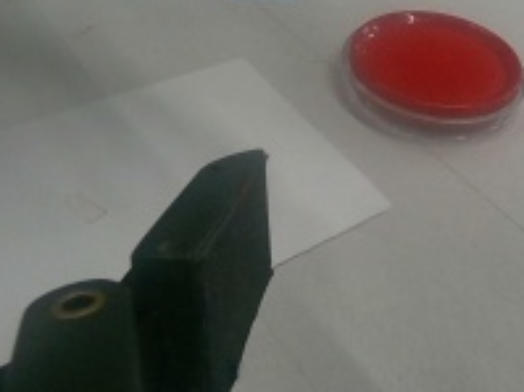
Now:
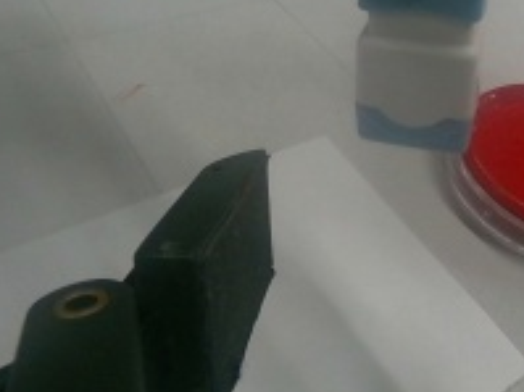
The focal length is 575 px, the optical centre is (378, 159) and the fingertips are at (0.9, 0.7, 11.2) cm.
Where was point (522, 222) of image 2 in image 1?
[397, 107]
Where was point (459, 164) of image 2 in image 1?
[346, 69]
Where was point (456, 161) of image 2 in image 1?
[346, 68]
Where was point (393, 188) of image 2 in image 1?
[295, 90]
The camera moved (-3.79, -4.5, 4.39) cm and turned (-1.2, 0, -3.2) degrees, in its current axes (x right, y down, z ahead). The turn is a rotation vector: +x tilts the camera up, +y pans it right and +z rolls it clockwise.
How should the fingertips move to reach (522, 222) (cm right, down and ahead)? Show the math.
In image 1: (397, 107)
Lens distortion: small
Corrected for the turn = (397, 107) rotated by (1.2, 0, 3.2) degrees = (400, 96)
Parallax in y = 96 - 222 = -126 px
Pixels from centre = 96 - 159 = -63 px
Depth = (focal length · move down - pixels from centre · move ahead) / parallax = (575 · (-4.5) - (-63) · 4.39) / (-126) = (-2587.5 - (-276.57)) / (-126) = -2310.93 / (-126) = 18.3 cm
Right of the camera = (x - centre x) · depth / focal length = (522 - 378) · 18.3 / 575 = 4.6 cm
Down from the camera = (y - centre y) · depth / focal length = (222 - 159) · 18.3 / 575 = 2.0 cm
From the fingertips = (right, down, depth) - fingertips = (4.6, 2.0, 18.3) - (0.9, 0.7, 11.2) = (3.7, 1.3, 7.1) cm
Is that point where the fingertips would close? no
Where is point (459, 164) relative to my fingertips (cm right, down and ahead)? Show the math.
In image 1: (346, 69)
Lens distortion: small
Corrected for the turn = (346, 69) rotated by (1.2, 0, 3.2) degrees = (351, 55)
Parallax in y = 55 - 164 = -109 px
Pixels from centre = 55 - 159 = -104 px
Depth = (focal length · move down - pixels from centre · move ahead) / parallax = (575 · (-4.5) - (-104) · 4.39) / (-109) = (-2587.5 - (-456.56)) / (-109) = -2130.94 / (-109) = 19.5 cm
Right of the camera = (x - centre x) · depth / focal length = (459 - 378) · 19.5 / 575 = 2.7 cm
Down from the camera = (y - centre y) · depth / focal length = (164 - 159) · 19.5 / 575 = 0.2 cm
From the fingertips = (right, down, depth) - fingertips = (2.7, 0.2, 19.5) - (0.9, 0.7, 11.2) = (1.8, -0.5, 8.3) cm
Is that point where the fingertips would close? no
